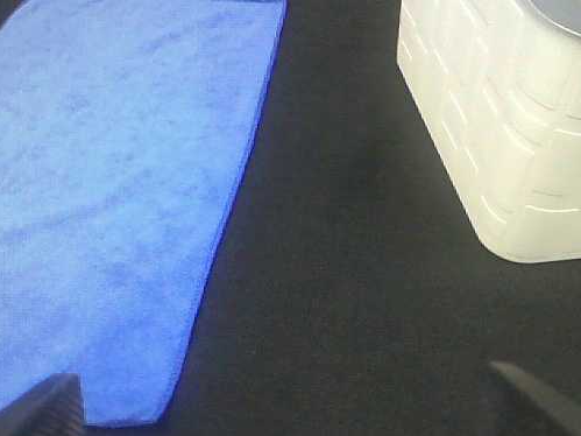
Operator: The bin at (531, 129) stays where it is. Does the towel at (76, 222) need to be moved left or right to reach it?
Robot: right
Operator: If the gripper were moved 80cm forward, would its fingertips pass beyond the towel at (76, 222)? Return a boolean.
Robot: true
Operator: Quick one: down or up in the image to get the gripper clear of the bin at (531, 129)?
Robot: down
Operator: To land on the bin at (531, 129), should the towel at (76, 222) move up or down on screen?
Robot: up
